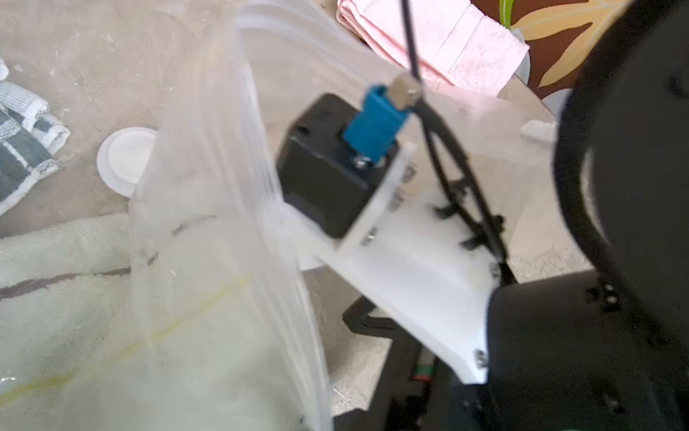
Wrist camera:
Of the spot at 578,408 and the spot at 30,129, nearest the camera position is the spot at 578,408.
When the spot at 565,22 and the spot at 571,324 are compared by camera distance, the farther is the spot at 565,22.
From the lens, the spot at 367,283 is about 11.2 centimeters away.
The direct distance between the spot at 578,408 and the spot at 571,324 works out to 2.2 centimeters.
The depth at the spot at 37,80 is 27.3 centimeters.
The distance from the camera to the spot at 13,21 is 29.0 centimeters.
